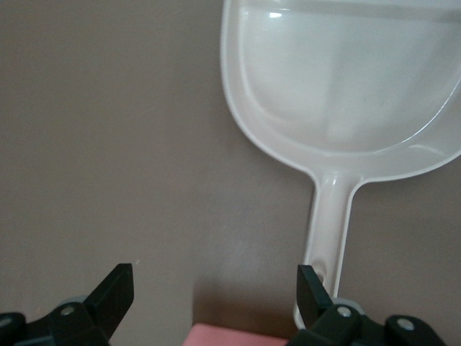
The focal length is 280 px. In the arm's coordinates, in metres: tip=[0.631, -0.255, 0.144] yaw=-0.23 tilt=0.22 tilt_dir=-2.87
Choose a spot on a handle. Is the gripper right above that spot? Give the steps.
Handle: at (335, 189)
Going straight down, the gripper lands at: (249, 206)
Error right in the picture ≈ 0.081 m
Error up in the picture ≈ 0.033 m
Picture right, in the arm's axes = (cos(yaw), sin(yaw)) = (cos(-0.23), sin(-0.23)) = (0.974, -0.228)
Picture up, in the arm's axes = (-sin(yaw), cos(yaw)) = (0.228, 0.974)
Move = error right × picture right + error up × picture up = 0.081 × (0.974, -0.228) + 0.033 × (0.228, 0.974) = (0.086, 0.014) m
New position = tip + move = (0.631, -0.255) + (0.086, 0.014) = (0.717, -0.241) m
Length of the move = √(0.086² + 0.014²) = 0.087 m
Lined up (within 0.02 m)? 0.087 ≥ 0.02, so no
